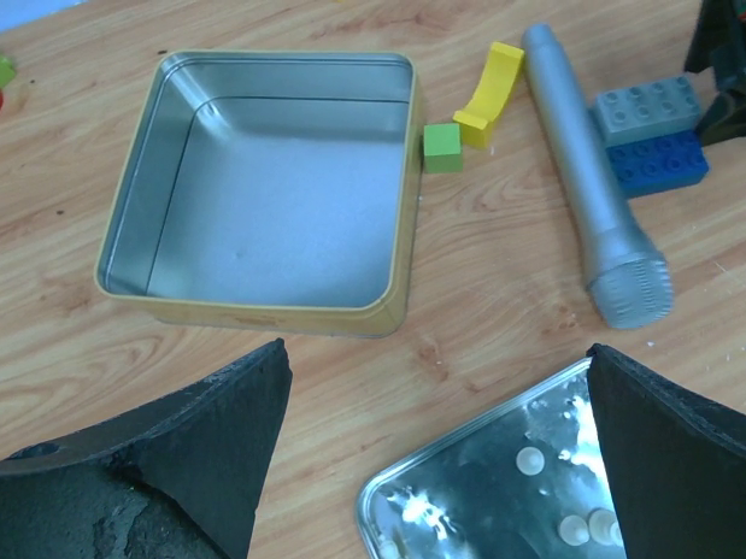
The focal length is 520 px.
Q: Please report the left/right offset of the grey microphone at pixel (623,259) from the gripper. (Unit: mm)
A: right by 105
Q: Along the line the hand is pointing, how far ahead of the fingertips does the silver tray at pixel (460,517) lie (mm)? Number only.
A: 8
Q: Project the fingertip-to-grey microphone at pixel (623,259) vector onto the approach axis: how long is it (mm)? Number only.
A: 125
